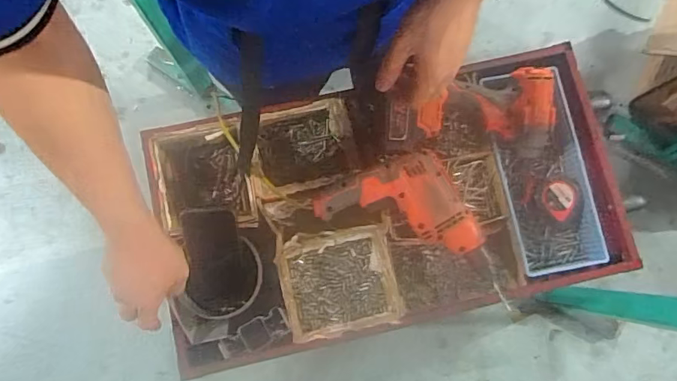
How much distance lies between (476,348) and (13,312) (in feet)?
4.22

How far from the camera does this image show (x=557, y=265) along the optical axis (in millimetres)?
706

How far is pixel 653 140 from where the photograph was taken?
1346mm

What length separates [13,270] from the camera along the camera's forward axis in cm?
128.7

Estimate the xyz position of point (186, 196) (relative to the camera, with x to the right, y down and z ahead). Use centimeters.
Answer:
(-22.8, 0.9, 69.7)

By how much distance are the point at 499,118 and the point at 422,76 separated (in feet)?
0.77

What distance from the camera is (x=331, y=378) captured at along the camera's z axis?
4.295 feet

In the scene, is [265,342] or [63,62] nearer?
[63,62]

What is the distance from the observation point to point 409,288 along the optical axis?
0.70 m

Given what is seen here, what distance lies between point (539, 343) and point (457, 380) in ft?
0.83

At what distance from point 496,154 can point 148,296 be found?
0.51m

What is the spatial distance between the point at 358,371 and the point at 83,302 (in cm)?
80.0

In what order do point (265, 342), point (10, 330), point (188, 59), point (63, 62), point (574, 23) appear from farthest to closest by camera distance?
point (574, 23)
point (10, 330)
point (188, 59)
point (265, 342)
point (63, 62)

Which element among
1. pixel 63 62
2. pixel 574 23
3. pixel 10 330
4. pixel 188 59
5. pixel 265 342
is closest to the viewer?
pixel 63 62

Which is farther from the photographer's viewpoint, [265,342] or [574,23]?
[574,23]

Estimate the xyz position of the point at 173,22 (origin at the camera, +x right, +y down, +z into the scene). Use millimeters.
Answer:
(-199, -202, 559)

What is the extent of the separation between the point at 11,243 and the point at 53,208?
0.14 meters

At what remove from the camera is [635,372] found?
1.27m

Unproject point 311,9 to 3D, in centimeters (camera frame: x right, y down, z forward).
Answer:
(-2.4, -16.2, 41.6)

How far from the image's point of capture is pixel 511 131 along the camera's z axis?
67.0cm

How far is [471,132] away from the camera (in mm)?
715

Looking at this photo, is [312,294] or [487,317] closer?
[312,294]

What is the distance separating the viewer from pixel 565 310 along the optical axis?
130.8cm
